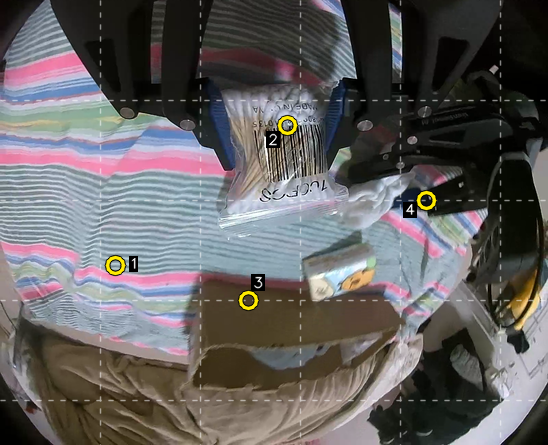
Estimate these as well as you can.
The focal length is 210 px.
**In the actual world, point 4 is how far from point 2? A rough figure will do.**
15 centimeters.

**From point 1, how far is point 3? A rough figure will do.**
12 centimeters.

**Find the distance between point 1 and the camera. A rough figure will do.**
13 centimeters.

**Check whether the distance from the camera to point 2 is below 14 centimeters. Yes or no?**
Yes.

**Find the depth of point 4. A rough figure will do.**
16 centimeters.

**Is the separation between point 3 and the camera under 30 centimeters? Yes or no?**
Yes.

